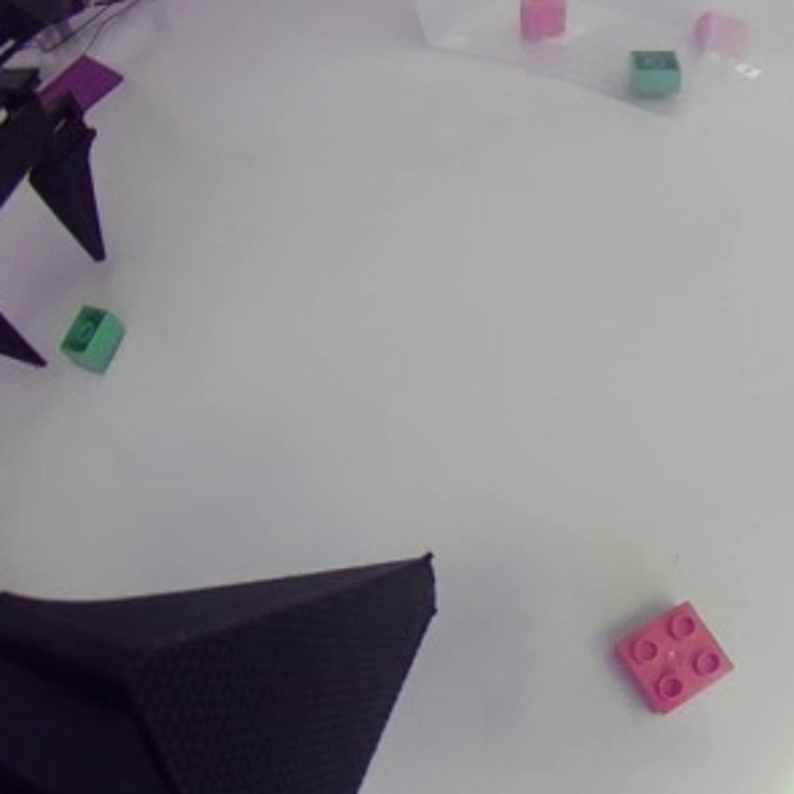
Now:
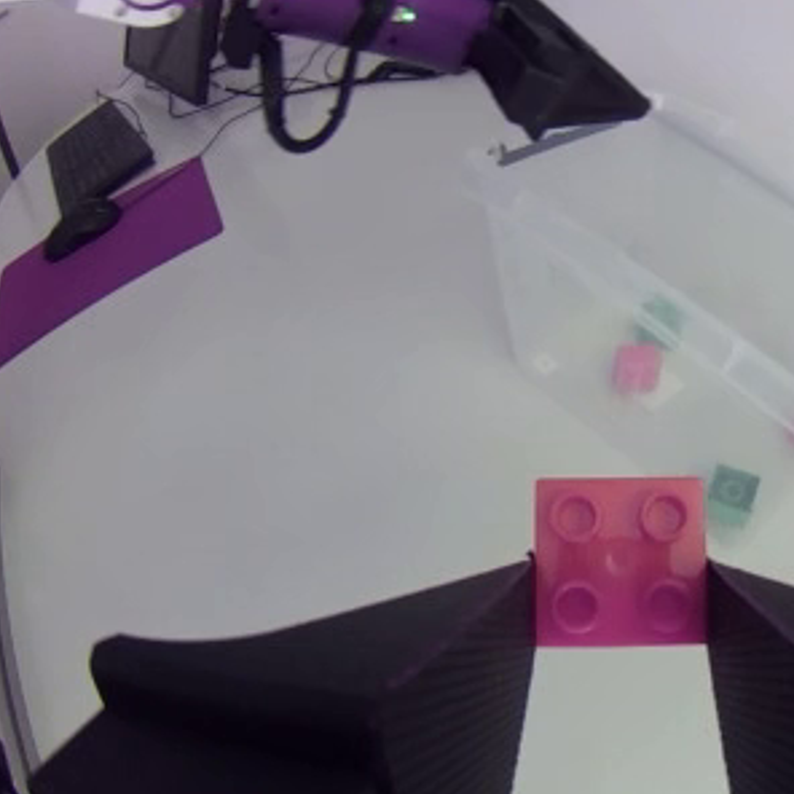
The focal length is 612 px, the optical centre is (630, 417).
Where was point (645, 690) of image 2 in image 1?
[624, 223]
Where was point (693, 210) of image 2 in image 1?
out of view
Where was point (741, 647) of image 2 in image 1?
on the gripper
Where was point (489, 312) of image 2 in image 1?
[394, 29]
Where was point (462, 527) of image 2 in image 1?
[406, 152]
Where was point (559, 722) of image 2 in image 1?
[543, 265]
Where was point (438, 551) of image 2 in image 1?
[386, 173]
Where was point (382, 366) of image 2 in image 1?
[302, 84]
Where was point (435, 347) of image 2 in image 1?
[350, 59]
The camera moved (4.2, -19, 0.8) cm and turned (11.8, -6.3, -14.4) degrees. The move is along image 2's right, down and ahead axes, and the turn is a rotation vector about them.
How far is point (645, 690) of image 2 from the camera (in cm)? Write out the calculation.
Same point in image 1: (624, 223)
Lens distortion: too large to triangulate
Depth by eye ≈ 32.8 cm
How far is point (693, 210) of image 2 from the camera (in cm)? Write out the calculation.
Same point in image 1: out of view, so can't triangulate
Depth by eye ≈ 44.8 cm
